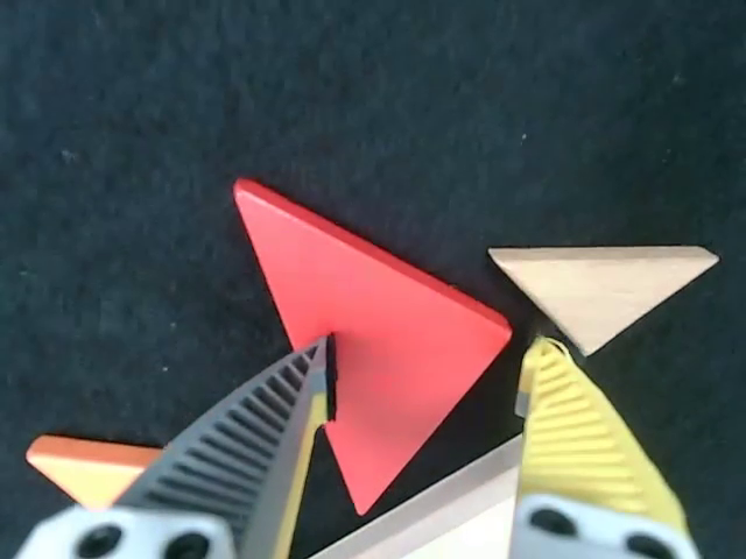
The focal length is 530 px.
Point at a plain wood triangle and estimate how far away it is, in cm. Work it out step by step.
Position in the image: (600, 285)
Endpoints: (603, 247), (604, 345)
Size in the image = sqrt((604 - 603)^2 + (345 - 247)^2) = 98 px
True size ≈ 2.3 cm
Distance from the camera = focal length * true size / size in the image = 530 * 2.3 / 98 = 12.4 cm
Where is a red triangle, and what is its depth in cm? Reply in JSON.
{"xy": [373, 308], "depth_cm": 11.7}
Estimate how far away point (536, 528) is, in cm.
7.4
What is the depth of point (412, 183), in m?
0.11
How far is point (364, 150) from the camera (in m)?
0.10
